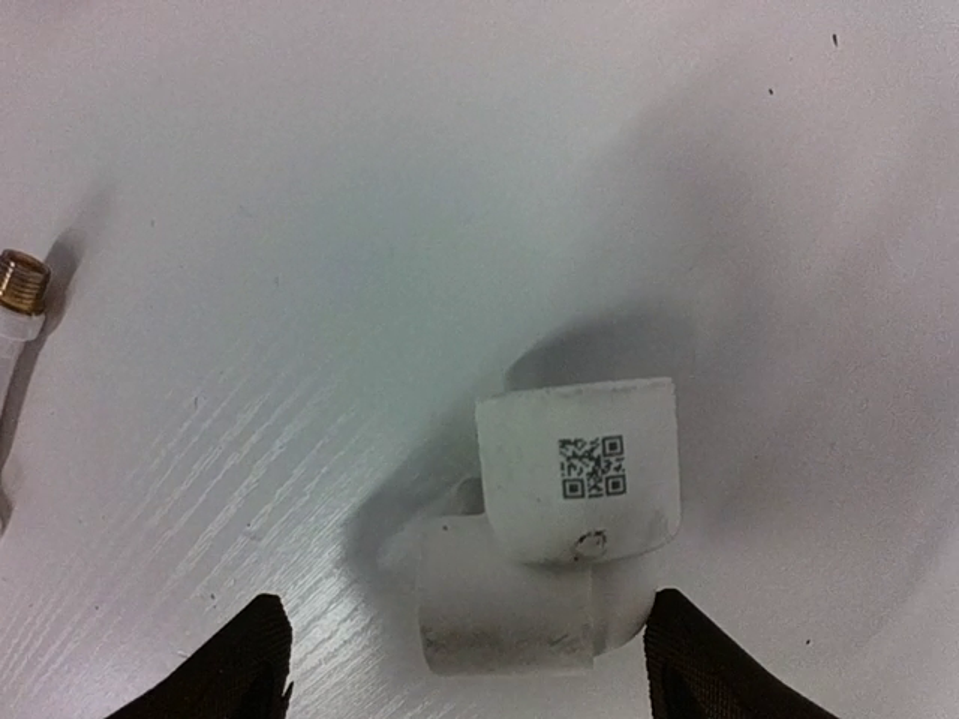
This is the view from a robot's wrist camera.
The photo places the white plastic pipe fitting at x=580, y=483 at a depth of 0.08 m.
